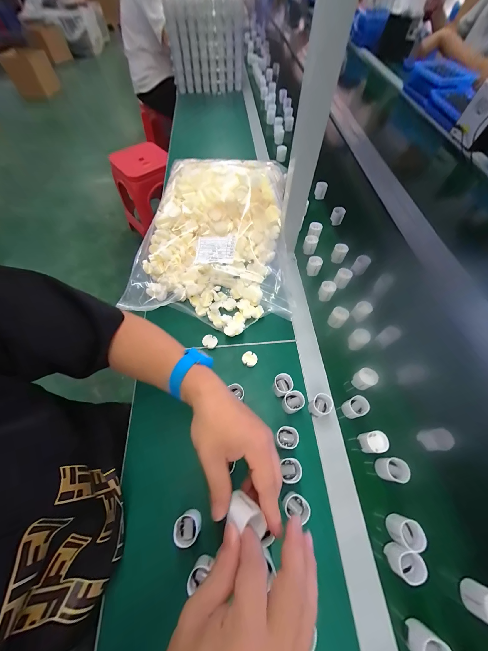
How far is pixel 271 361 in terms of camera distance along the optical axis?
0.422 metres

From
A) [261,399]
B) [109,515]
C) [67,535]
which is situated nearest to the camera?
[67,535]

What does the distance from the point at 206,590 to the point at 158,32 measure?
2.186 m

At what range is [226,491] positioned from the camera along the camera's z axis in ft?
0.736

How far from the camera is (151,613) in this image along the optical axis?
0.273m

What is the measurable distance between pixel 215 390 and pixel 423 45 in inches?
75.60

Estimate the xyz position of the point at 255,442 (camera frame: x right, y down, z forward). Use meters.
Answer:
(0.011, 0.115, 0.227)

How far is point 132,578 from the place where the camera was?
284 millimetres

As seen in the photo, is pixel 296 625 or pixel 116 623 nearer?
pixel 296 625

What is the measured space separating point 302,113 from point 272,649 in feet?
1.843

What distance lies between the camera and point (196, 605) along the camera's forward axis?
0.562 ft

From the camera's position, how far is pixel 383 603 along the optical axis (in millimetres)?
279

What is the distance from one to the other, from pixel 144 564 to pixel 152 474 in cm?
9.7

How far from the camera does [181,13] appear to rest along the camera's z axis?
3.029 feet

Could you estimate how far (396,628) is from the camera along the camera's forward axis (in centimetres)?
27.8

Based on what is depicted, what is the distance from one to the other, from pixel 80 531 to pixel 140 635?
0.486 feet

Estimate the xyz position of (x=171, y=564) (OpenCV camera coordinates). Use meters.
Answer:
(-0.095, 0.311, 0.299)

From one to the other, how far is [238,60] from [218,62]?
0.087m

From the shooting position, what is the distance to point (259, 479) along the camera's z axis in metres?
0.217

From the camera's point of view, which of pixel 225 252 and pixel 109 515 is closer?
pixel 109 515

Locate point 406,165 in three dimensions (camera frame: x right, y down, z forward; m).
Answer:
(1.241, -1.221, 1.755)

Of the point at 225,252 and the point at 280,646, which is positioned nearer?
the point at 280,646

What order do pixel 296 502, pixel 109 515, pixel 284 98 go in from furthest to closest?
pixel 284 98
pixel 296 502
pixel 109 515
